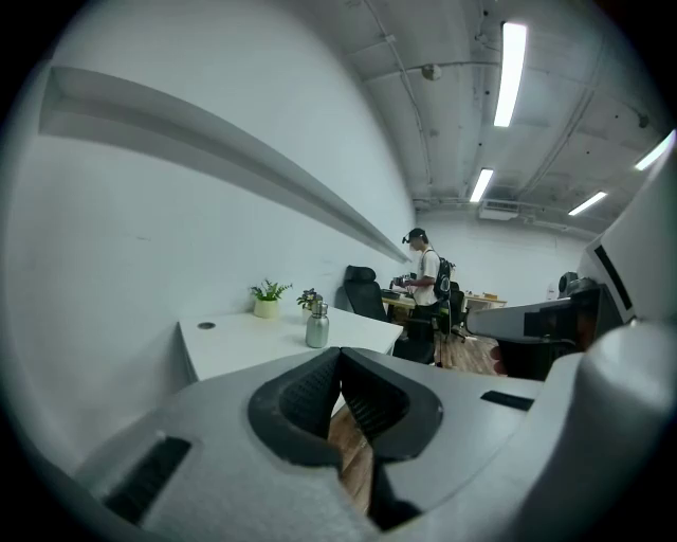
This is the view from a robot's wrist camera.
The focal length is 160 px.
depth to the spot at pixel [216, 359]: 31.7 cm
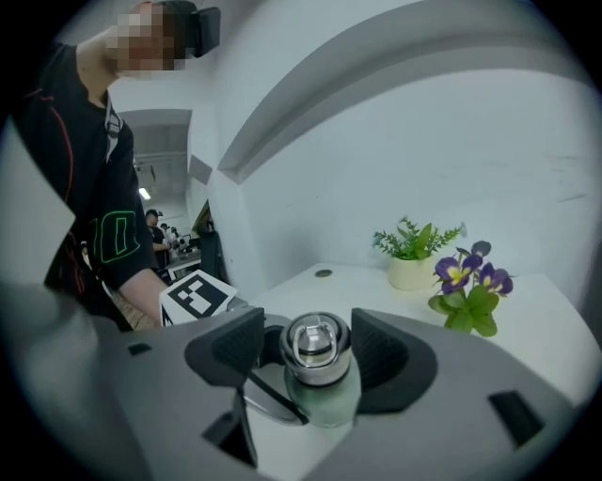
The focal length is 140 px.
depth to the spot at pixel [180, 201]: 346.3 cm
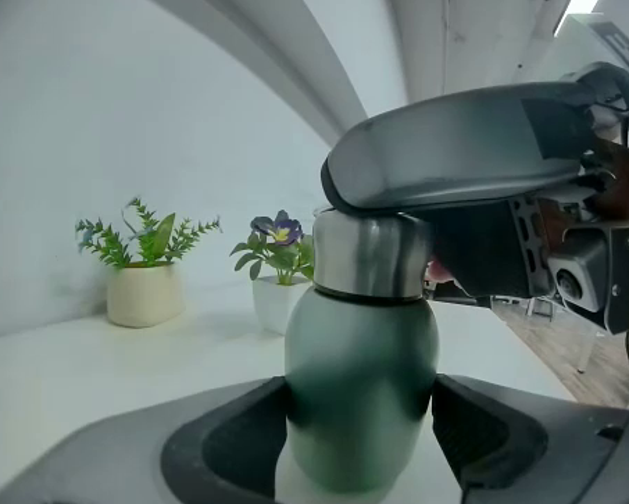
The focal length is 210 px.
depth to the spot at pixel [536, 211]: 7.9 cm
